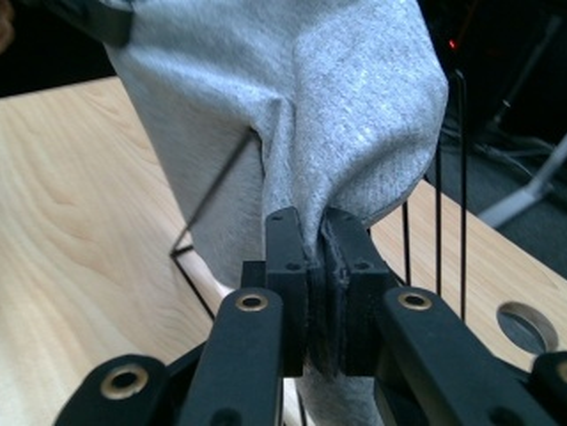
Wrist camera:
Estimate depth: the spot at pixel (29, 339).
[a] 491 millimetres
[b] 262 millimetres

[b]

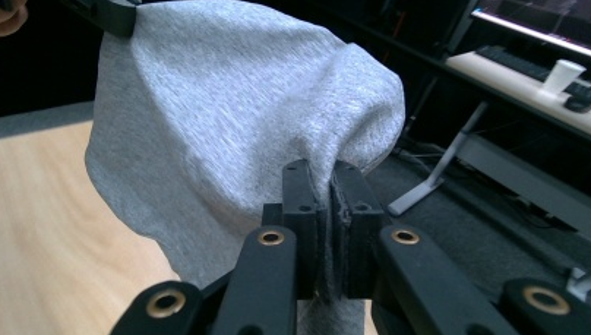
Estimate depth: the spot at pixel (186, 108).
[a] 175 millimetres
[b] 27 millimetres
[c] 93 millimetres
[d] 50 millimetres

[a]

